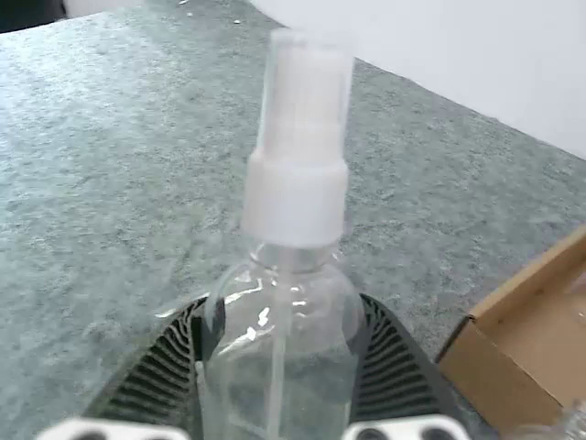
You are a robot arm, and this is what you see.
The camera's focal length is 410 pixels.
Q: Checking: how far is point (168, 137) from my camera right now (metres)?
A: I'd say 0.362 m.
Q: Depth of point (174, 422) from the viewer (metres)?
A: Maybe 0.082 m.
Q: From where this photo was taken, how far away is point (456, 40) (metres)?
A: It's 0.457 m away.
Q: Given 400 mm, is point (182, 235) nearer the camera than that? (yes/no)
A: yes
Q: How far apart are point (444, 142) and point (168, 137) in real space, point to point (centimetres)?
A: Close to 26.2 cm.
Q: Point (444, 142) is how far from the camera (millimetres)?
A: Close to 409 mm.
